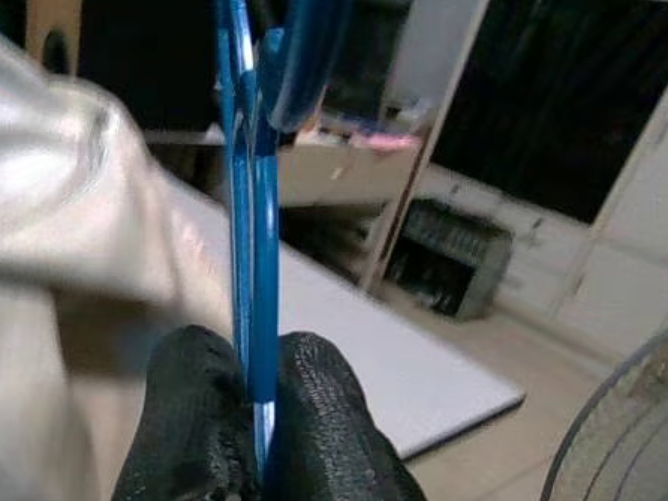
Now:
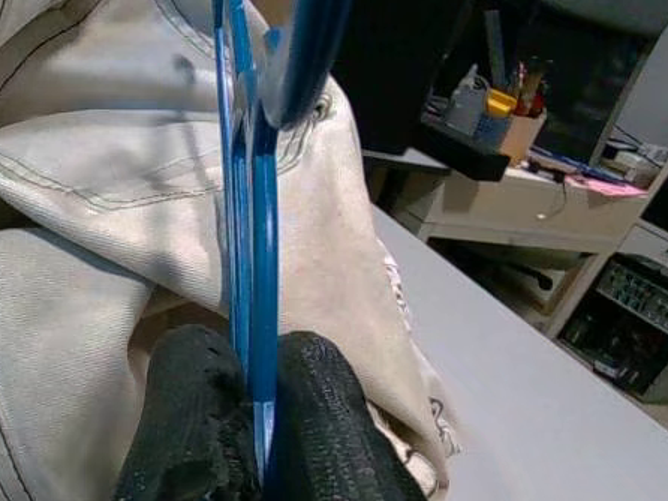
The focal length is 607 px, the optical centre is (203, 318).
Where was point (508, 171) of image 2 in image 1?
[298, 141]
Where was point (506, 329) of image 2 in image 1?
[298, 280]
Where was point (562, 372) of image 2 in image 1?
[343, 309]
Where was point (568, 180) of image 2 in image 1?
[351, 142]
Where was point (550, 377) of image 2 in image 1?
[333, 315]
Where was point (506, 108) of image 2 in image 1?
hidden
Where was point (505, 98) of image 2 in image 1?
hidden
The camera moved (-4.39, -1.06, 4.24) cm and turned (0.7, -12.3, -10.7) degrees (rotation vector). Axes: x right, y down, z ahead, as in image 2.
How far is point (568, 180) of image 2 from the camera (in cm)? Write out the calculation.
Same point in image 1: (351, 142)
Lens distortion: small
With the camera's turn undone = (351, 142) rotated by (-0.7, 12.3, 10.7) degrees = (531, 181)
Disparity in x = 531 - 568 = -37 px
Pixels from centre = 531 - 203 = 328 px
Depth = (focal length · move right - pixels from centre · move ahead) / disparity = (607 · (-4.39) - 328 · 4.24) / (-37) = (-2664.73 - 1390.72) / (-37) = -4055.45 / (-37) = 109.6 cm
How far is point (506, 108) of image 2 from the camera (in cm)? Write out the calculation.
Same point in image 1: hidden, so can't triangulate
Depth by eye ≈ 102.3 cm
